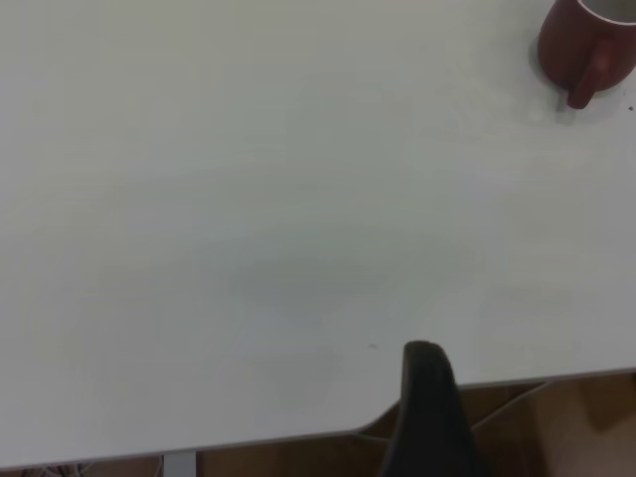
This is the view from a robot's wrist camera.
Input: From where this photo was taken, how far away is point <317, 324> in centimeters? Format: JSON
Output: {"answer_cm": 48.1}
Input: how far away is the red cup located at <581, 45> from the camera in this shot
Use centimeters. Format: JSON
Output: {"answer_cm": 52.8}
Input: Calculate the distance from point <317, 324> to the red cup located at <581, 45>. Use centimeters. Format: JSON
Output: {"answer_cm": 32.9}
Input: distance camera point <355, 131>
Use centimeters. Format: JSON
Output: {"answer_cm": 55.8}
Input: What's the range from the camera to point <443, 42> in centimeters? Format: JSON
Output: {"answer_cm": 60.4}
